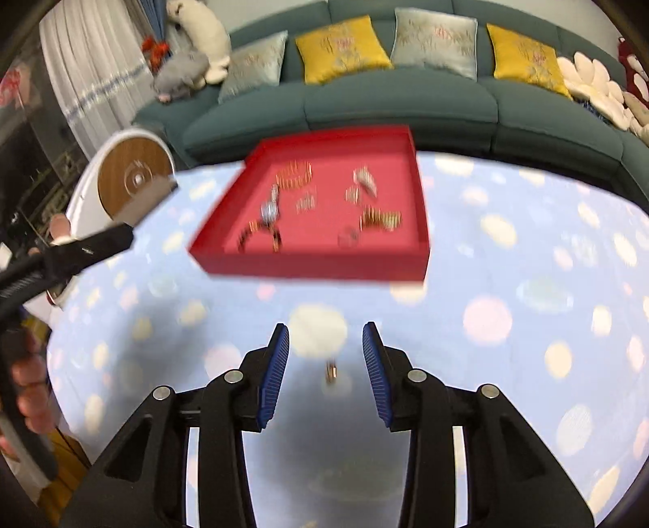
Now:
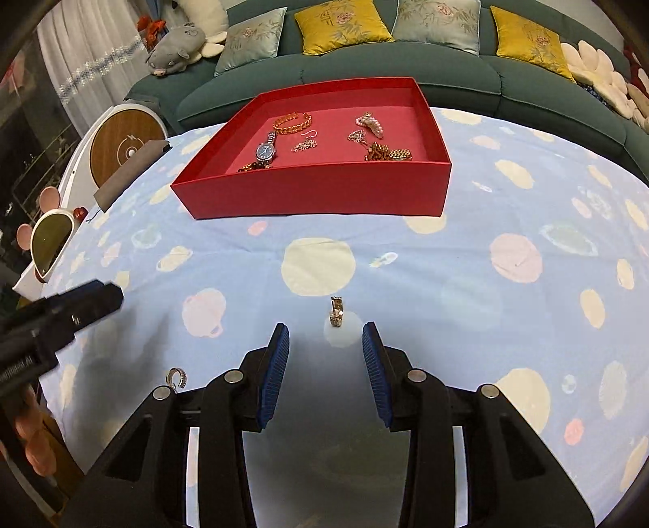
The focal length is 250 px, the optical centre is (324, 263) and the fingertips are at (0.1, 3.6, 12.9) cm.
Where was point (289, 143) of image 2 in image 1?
[291, 201]
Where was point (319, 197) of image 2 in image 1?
[317, 272]
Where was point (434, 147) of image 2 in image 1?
[418, 226]
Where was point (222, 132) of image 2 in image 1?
[229, 189]
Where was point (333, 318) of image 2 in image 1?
[328, 378]
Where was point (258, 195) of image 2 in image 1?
[265, 265]
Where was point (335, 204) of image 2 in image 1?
[332, 273]
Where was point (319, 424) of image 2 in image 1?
[314, 452]
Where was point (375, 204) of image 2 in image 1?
[366, 274]
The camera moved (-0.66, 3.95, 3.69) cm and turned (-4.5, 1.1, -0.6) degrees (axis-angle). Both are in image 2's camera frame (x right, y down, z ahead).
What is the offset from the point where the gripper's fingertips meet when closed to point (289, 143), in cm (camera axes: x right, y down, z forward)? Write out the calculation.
In image 1: (291, 201)
Lens distortion: too large to triangulate
Depth by eye ≈ 28.6 cm
Right of the camera ≈ -4.5 cm
Down from the camera ≈ -15.0 cm
From the fingertips = (right, down, depth) - fingertips = (-4.5, -15.0, 28.6) - (0.1, 3.6, 12.9) = (-4.6, -18.6, 15.7) cm
Would the fingertips close on that exact spot? no
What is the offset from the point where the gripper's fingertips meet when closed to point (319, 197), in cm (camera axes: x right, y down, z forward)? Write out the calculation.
In image 1: (317, 272)
Lens distortion: small
Corrected for the turn = (317, 272) rotated by (4.5, -1.1, 0.6) degrees = (312, 252)
Parallax in y = 252 - 197 = 55 px
Pixels from centre = 252 - 263 = -11 px
Depth = (focal length × move down - pixels from centre × move ahead) / parallax = (250 × 3.95 - (-11) × 3.69) / 55 = (987.5 - (-40.59)) / 55 = 1028.09 / 55 = 18.7 cm
Right of the camera = (x - centre x) × depth / focal length = (319 - 324) × 18.7 / 250 = -0.4 cm
Down from the camera = (y - centre y) × depth / focal length = (197 - 263) × 18.7 / 250 = -4.9 cm
From the fingertips = (right, down, depth) - fingertips = (-0.4, -4.9, 18.7) - (0.1, 3.6, 12.9) = (-0.5, -8.5, 5.8) cm
Would the fingertips close on that exact spot? no
